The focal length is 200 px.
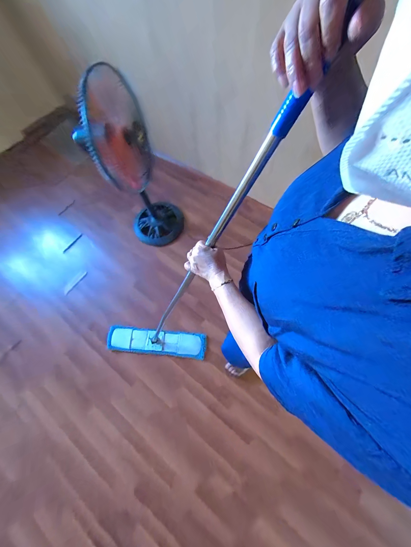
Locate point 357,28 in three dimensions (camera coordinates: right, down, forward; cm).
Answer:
(13.7, -22.1, 17.7)

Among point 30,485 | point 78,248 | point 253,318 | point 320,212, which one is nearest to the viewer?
point 320,212

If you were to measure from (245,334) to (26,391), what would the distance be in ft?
4.882

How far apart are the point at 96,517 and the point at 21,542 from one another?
303 mm

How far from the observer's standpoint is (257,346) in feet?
1.102

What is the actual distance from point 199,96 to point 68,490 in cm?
227.3

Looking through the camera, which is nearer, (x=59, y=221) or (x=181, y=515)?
(x=181, y=515)

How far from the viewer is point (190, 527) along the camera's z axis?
1.007 metres

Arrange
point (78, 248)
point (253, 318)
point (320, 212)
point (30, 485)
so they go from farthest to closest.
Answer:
point (78, 248) → point (30, 485) → point (253, 318) → point (320, 212)

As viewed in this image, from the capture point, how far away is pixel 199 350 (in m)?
1.197

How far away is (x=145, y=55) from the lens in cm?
73.3

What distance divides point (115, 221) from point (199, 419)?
151.9 centimetres

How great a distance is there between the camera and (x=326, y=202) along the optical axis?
0.223 metres

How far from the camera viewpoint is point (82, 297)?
135.7 centimetres

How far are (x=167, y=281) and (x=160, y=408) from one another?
0.847 metres

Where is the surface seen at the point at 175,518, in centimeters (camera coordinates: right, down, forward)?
(-14.8, 123.1, 98.8)

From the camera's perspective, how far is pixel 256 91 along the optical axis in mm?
1307

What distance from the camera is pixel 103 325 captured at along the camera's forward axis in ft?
4.458

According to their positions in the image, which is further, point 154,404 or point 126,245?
point 126,245

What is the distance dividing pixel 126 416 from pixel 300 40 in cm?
152.9

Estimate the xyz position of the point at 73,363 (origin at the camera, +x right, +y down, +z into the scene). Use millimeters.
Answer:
(-854, 585, 1276)

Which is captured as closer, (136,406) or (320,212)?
(320,212)

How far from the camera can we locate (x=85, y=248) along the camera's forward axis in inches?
59.58
